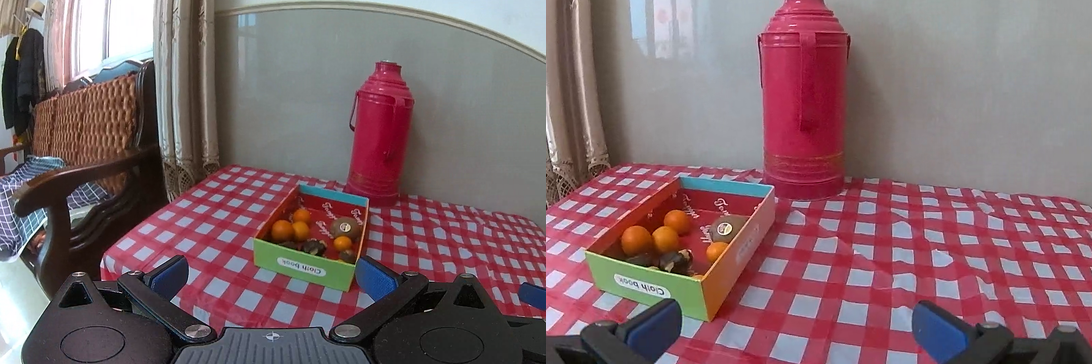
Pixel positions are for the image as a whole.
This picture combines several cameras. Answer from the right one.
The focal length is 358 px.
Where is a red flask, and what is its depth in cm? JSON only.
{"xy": [803, 100], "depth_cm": 51.9}
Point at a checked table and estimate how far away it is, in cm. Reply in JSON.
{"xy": [904, 277], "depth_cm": 42.2}
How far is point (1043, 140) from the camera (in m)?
0.59
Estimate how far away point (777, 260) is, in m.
0.46
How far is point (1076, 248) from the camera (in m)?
0.46
